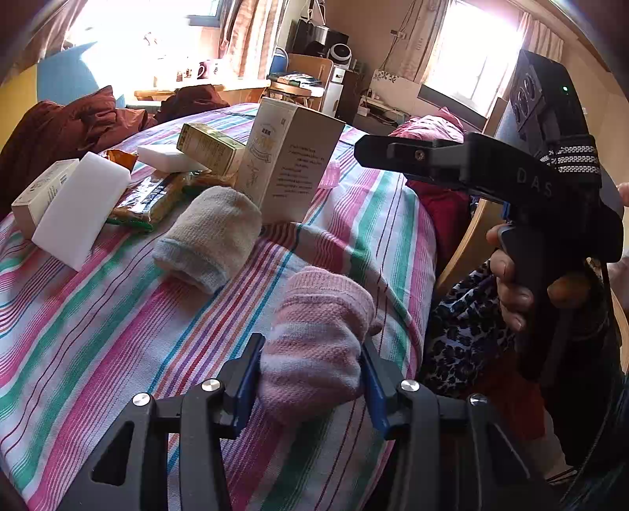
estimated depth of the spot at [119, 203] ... 167mm
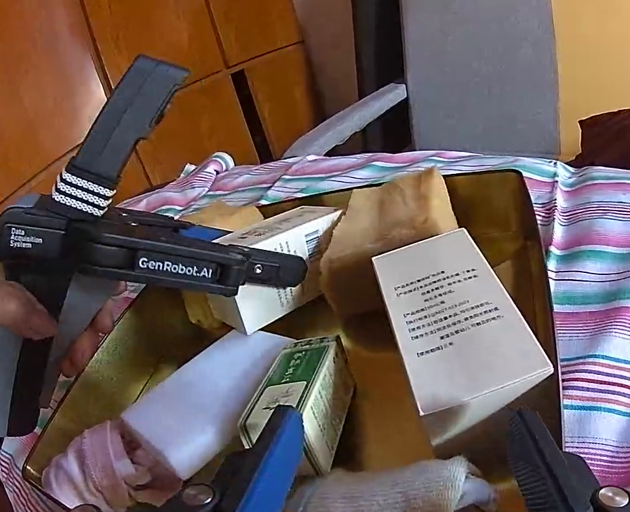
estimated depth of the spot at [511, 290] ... 235mm
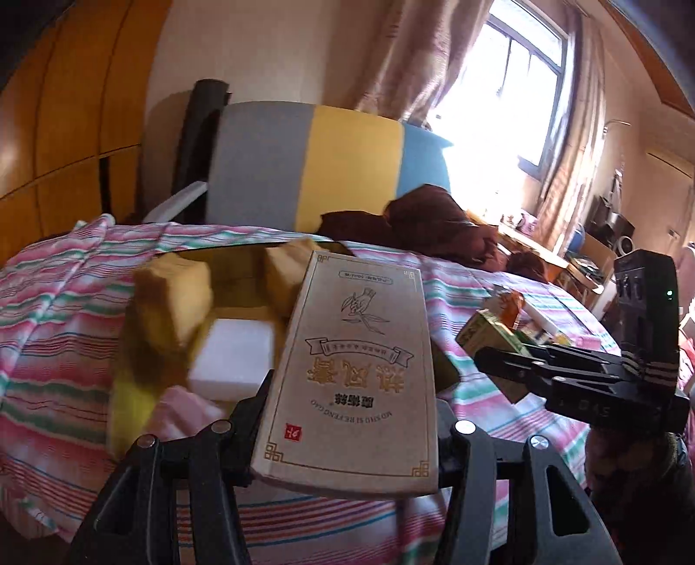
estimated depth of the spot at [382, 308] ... 104mm
